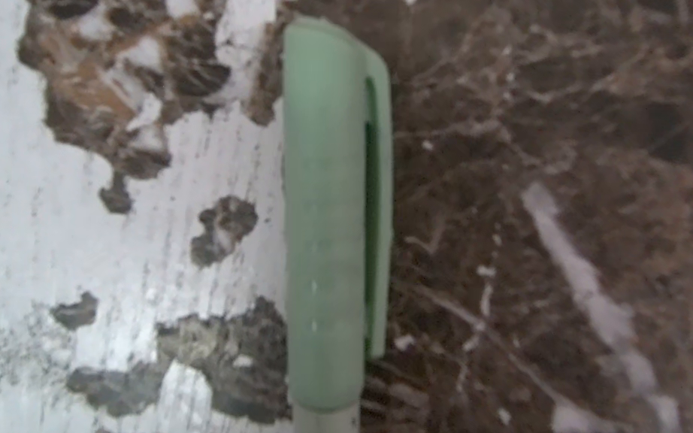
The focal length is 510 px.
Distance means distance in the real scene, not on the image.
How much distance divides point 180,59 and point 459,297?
0.208 feet

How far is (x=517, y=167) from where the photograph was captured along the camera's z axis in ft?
0.289

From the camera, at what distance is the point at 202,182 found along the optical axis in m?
0.090

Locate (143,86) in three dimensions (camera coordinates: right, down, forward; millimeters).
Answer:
(-36, -22, 86)

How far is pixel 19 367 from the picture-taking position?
0.100 meters

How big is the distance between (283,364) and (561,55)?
0.234ft

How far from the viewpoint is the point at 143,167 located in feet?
0.295

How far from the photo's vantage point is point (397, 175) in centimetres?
8.9

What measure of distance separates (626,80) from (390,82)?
3.9cm

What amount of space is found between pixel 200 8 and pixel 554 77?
6.1 centimetres

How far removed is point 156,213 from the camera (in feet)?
0.301

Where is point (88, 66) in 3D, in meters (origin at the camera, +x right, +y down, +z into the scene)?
(-0.046, -0.025, 0.086)

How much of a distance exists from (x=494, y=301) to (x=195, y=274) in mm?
55

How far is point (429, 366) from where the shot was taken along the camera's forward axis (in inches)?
3.83

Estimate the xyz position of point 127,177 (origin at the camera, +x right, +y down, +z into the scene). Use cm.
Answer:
(-4.0, -0.7, 9.0)

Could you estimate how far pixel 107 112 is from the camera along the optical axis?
0.288ft

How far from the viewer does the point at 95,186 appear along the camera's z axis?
0.091 m

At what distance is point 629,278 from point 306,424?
61 mm
